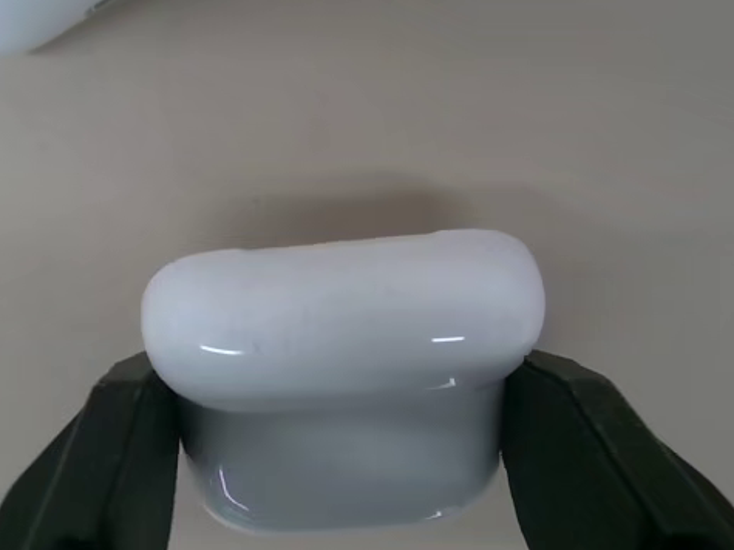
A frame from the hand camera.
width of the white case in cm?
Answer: 4.4 centimetres
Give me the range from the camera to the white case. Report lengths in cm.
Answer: 7.6 centimetres
